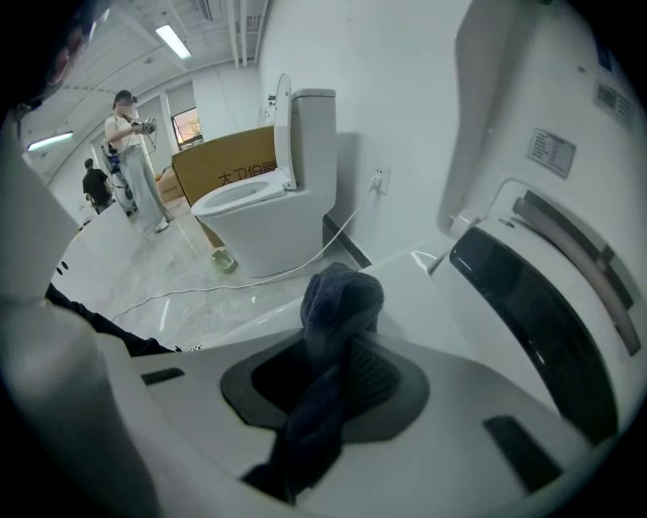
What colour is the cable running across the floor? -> White
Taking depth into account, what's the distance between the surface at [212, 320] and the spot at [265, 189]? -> 62 cm.
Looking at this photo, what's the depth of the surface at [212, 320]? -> 57 cm.
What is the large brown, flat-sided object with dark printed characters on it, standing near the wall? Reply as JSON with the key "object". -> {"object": "cardboard box"}
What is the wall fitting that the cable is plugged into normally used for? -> Supplying electrical power
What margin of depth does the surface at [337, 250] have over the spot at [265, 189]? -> 35 cm.
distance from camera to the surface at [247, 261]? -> 66 cm.
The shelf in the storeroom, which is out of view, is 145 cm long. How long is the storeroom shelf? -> 145 cm
